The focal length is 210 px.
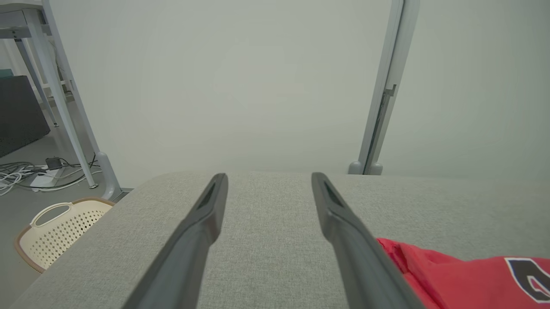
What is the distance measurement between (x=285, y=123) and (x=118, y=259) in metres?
0.574

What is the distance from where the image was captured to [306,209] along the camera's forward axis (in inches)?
12.86

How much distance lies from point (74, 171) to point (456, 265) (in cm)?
154.6

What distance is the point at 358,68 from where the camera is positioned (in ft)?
2.043

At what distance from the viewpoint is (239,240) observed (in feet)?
0.888

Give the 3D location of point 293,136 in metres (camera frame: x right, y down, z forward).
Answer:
(0.060, -0.092, 0.734)

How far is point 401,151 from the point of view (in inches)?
28.84

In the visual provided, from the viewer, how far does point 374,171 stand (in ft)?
2.526

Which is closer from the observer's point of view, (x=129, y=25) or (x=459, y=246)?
(x=459, y=246)

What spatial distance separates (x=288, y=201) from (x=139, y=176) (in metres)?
0.773

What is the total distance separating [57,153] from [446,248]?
1.759 meters

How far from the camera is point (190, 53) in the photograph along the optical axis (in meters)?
0.629

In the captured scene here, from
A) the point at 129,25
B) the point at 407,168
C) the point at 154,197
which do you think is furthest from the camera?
the point at 407,168

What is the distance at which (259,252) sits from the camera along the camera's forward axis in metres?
0.255

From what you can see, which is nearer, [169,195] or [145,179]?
[169,195]

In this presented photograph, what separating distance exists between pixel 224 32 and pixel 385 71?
0.489m

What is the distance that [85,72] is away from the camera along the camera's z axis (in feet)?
2.182

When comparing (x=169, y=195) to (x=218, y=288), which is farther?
(x=169, y=195)

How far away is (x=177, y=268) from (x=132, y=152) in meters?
0.915

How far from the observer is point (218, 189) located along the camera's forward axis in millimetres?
89

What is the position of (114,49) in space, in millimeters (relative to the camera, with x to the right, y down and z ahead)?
(-504, -353, 631)

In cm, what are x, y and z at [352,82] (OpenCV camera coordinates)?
(23.5, -24.8, 64.2)

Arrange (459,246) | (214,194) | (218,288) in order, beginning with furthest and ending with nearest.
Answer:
1. (459,246)
2. (218,288)
3. (214,194)
